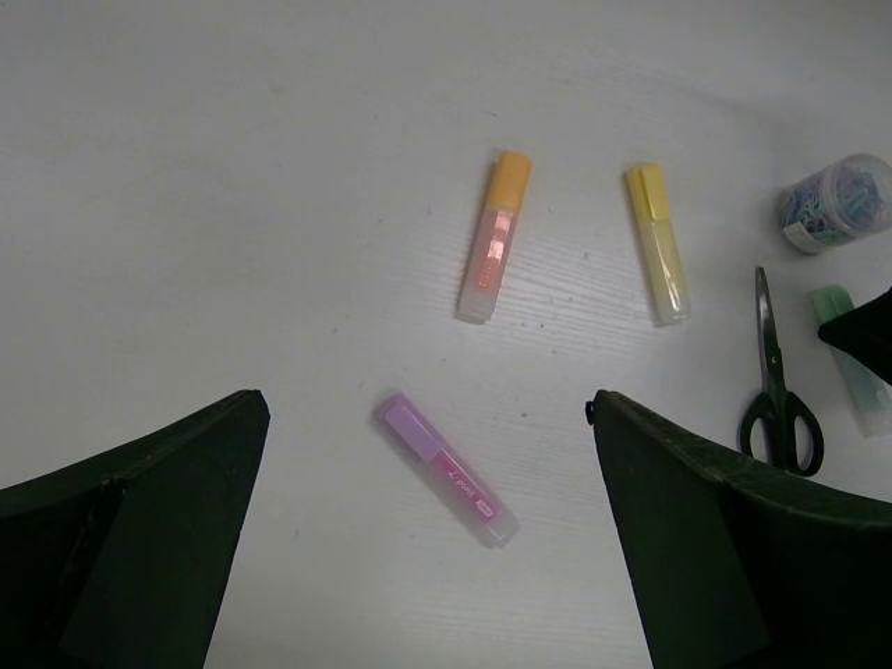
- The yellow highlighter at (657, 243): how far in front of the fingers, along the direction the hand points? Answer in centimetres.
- roughly 21.7 centimeters
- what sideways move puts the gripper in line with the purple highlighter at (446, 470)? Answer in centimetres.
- 0.4 centimeters to the right
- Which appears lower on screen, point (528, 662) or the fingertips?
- point (528, 662)
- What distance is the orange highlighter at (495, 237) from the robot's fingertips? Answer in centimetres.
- roughly 23.5 centimeters
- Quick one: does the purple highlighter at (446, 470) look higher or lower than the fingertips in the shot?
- lower
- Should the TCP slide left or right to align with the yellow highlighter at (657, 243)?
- right
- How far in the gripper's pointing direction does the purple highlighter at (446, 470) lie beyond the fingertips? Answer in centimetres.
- roughly 7.1 centimeters
